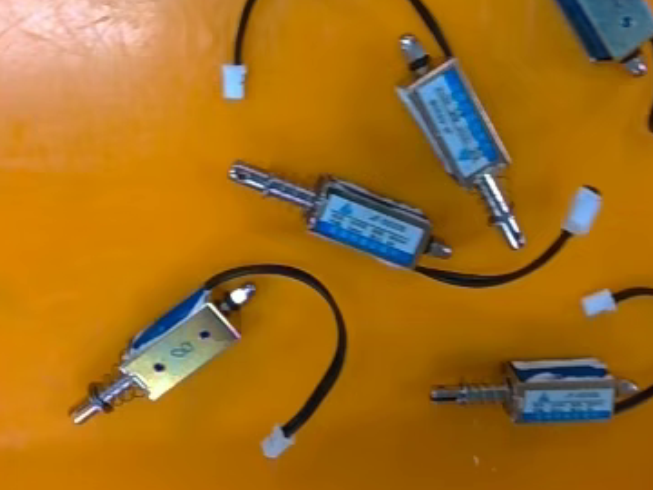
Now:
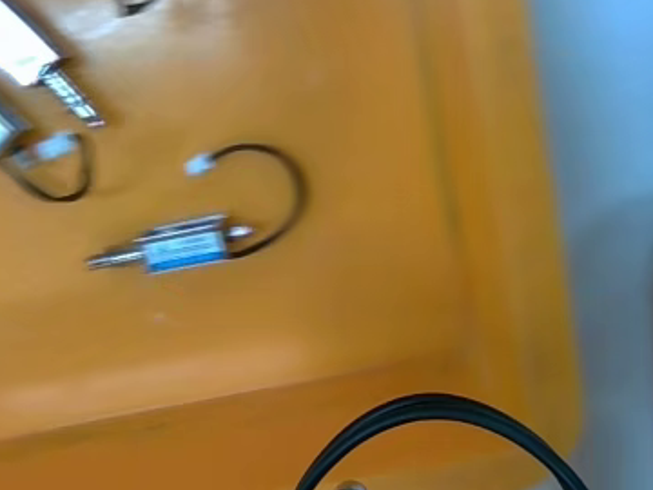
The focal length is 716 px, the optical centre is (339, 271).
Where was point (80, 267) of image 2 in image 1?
[409, 394]
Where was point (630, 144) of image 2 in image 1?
out of view
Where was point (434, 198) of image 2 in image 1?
out of view
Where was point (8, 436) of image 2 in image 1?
out of view
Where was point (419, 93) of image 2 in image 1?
out of view
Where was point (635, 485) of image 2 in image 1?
out of view
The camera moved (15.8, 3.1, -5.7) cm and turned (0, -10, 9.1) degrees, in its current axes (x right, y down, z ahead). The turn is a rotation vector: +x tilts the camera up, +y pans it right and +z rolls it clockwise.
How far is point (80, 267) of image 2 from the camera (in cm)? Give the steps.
In image 1: (409, 394)
Lens distortion: small
With the camera's turn undone = (409, 394) rotated by (0, 10, -9.1) degrees = (558, 375)
Parallax in x = 558 - 80 = 478 px
Pixels from centre = 558 - 339 = 219 px
Depth = (focal length · move right - pixels from centre · move ahead) / parallax = (716 · 15.8 - 219 · (-5.7)) / 478 = (11312.8 - (-1248.3)) / 478 = 12561.1 / 478 = 26.3 cm
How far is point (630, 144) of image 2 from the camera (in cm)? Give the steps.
In image 1: out of view, so can't triangulate
Estimated depth ≈ 25.0 cm
